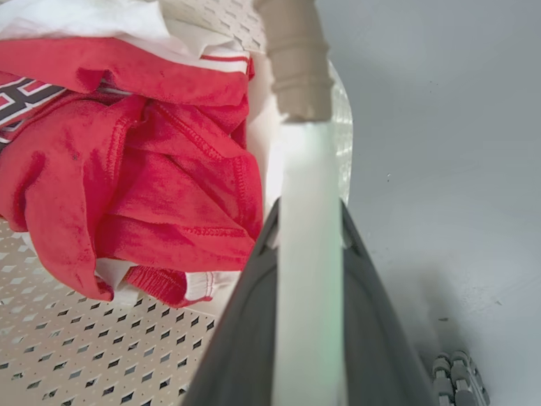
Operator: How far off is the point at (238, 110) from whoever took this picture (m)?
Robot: Depth: 0.212 metres.
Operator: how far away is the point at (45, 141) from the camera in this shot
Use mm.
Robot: It's roughly 201 millimetres from the lens.
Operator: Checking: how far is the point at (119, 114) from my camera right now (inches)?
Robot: Roughly 7.7 inches.
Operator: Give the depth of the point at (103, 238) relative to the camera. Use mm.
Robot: The camera is 215 millimetres from the point at (103, 238).
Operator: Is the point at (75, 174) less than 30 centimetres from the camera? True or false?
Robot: True.
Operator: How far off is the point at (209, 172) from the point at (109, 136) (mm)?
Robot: Roughly 58 millimetres in a straight line.
